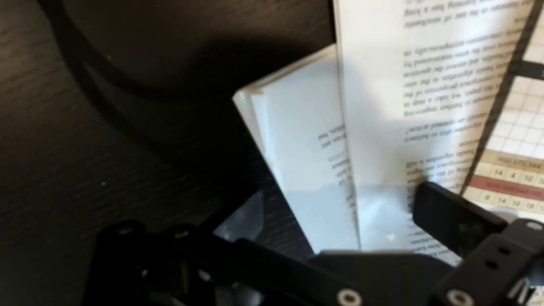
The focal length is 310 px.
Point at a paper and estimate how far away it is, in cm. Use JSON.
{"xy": [290, 106], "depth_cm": 13.1}
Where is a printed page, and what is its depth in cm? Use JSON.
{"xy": [427, 48], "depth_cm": 12.4}
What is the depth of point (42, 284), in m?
0.148
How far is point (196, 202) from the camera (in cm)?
14.2
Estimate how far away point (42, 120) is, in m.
0.125
